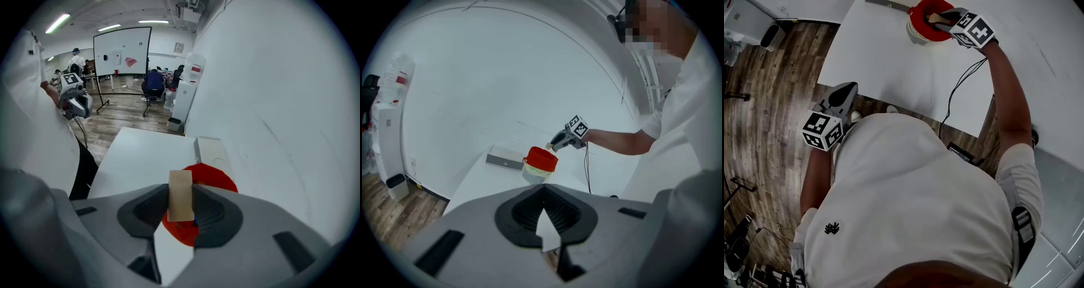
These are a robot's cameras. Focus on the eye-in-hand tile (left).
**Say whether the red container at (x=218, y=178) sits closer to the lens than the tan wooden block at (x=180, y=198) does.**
No

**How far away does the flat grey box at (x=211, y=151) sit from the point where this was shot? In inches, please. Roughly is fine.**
Approx. 15 inches

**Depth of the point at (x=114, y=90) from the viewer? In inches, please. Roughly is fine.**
Approx. 93 inches

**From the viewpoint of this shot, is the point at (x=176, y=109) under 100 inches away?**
Yes

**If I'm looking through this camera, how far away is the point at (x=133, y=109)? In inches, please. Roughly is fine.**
Approx. 71 inches

